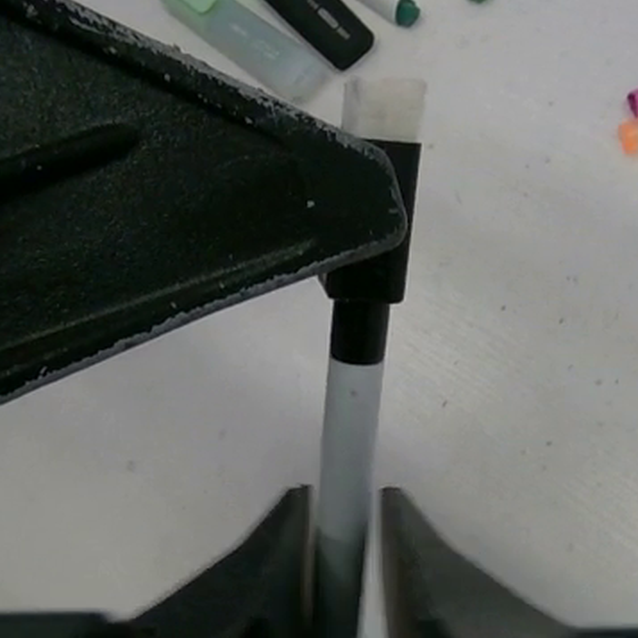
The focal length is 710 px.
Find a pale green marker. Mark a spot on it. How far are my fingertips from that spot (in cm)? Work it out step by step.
Where the fingertips would meet: pixel (343, 478), depth ~ 14.9 cm
Pale green marker: pixel (238, 29), depth ~ 35.0 cm
Forward = object depth - fingertip depth = 35.0 - 14.9 = 20.1 cm
Right of the fingertips ~ -5.5 cm
Down from the fingertips ~ -20.1 cm
Distance = sqrt(forward**2 + right**2 + down**2) = sqrt(20.1**2 + (-5.5)**2 + (-20.1)**2) = 29.0 cm
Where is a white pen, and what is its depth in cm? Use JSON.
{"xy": [345, 438], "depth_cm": 11.2}
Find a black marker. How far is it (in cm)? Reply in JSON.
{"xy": [310, 4], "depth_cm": 34.1}
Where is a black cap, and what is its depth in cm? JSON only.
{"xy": [377, 265], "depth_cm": 9.9}
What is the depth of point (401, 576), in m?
0.097
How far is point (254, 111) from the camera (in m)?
0.084
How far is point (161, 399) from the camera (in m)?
0.327
